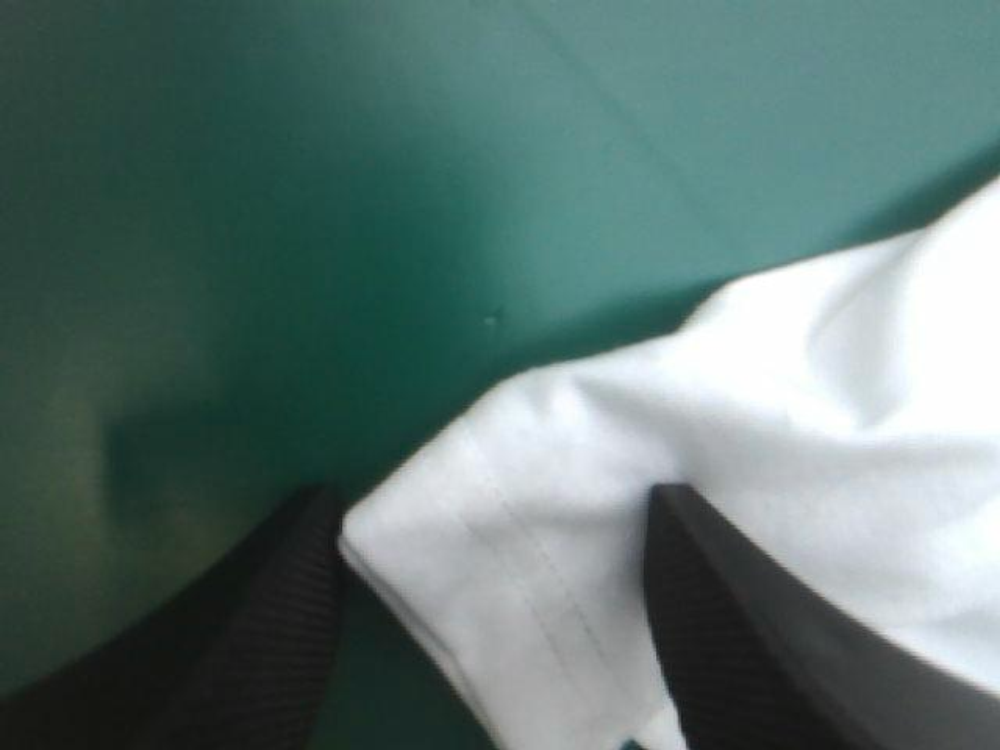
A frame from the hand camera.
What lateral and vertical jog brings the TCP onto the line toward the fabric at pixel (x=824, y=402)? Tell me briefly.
Move 5cm right and 2cm up.
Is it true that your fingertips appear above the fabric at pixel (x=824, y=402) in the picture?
No.
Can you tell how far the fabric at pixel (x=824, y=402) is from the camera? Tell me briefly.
12cm or so.
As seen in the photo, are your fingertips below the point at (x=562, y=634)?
No.
